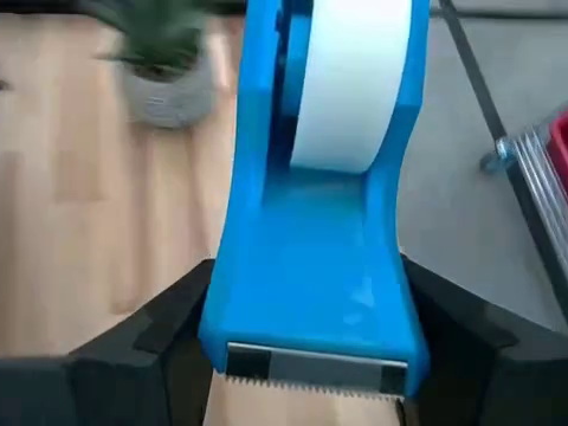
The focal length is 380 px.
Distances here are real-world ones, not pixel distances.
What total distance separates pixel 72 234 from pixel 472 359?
34.5 centimetres

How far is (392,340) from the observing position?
69 mm

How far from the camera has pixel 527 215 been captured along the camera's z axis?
1.313m

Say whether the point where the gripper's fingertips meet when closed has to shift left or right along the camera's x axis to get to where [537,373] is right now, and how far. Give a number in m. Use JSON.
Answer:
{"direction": "right", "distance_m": 0.028}

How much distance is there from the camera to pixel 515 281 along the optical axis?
123.2 centimetres

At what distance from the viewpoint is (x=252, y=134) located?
0.080m

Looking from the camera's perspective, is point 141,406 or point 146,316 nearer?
point 141,406

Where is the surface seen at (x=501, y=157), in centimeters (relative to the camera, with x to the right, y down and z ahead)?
(72.7, -18.5, 131.5)

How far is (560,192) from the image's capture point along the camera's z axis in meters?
1.213

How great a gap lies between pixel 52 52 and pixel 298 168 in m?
0.428

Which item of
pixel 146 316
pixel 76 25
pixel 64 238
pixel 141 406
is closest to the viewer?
pixel 141 406

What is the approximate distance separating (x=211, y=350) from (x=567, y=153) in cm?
140.4

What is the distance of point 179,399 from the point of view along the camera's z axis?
0.063 metres

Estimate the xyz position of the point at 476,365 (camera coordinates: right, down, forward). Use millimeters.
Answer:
(31, 25, 64)

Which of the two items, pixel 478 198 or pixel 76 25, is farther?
pixel 478 198

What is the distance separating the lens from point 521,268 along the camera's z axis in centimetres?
125.2

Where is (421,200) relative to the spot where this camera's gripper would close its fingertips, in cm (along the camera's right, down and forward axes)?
(44.2, -5.9, 116.4)

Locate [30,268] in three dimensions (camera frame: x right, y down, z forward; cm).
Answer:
(-21.5, 4.7, 31.4)

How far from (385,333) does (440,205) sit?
1.307 meters

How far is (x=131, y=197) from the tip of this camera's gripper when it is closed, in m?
0.289

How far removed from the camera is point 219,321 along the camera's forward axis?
0.226 feet

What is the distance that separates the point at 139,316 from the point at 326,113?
0.171 ft

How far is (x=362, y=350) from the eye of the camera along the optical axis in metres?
0.068

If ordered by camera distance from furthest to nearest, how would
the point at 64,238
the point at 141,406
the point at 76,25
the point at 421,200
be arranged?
1. the point at 421,200
2. the point at 76,25
3. the point at 64,238
4. the point at 141,406

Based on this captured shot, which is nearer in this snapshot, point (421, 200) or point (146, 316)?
point (146, 316)

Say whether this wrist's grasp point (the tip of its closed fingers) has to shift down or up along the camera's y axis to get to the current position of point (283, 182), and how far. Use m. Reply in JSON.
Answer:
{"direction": "up", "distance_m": 0.025}

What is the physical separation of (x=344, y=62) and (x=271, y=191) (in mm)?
30
